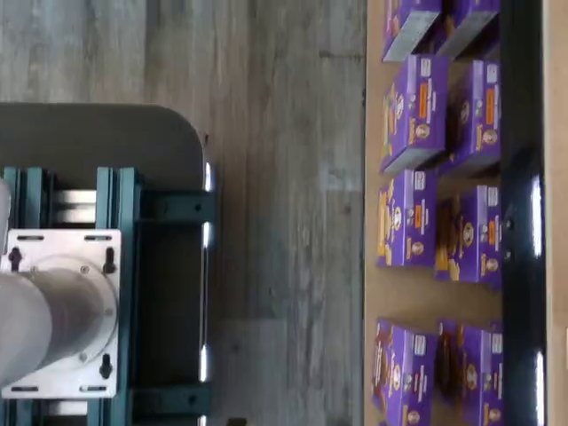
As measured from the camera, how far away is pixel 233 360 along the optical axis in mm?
1004

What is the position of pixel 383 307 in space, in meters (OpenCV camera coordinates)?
(0.163, 0.150, 0.946)

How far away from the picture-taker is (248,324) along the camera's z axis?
1.01 m

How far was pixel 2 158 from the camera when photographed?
68.7 cm

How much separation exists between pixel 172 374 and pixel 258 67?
63.4 centimetres

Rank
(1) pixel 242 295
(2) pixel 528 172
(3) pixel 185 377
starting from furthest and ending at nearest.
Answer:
(1) pixel 242 295
(3) pixel 185 377
(2) pixel 528 172

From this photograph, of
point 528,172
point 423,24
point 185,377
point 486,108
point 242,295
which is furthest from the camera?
point 242,295

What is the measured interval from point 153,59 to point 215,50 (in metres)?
0.12

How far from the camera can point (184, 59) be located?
3.465 feet

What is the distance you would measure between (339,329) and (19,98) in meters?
0.76

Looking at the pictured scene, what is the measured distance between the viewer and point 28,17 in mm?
1057

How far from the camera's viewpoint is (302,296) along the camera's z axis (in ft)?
3.34

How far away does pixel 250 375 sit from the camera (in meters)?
1.00

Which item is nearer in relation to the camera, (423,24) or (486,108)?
(486,108)

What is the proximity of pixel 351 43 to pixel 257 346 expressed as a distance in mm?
621

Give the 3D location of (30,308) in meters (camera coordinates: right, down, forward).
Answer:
(-0.210, 0.069, 0.433)

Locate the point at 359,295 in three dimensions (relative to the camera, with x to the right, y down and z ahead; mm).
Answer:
(131, 138, 1022)

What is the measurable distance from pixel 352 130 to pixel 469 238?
0.36m

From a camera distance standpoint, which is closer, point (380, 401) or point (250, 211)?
point (380, 401)

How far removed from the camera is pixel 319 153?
1.05 meters

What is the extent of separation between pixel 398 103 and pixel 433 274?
0.31 metres

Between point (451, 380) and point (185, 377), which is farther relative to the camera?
point (451, 380)

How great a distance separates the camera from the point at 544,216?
31.8cm
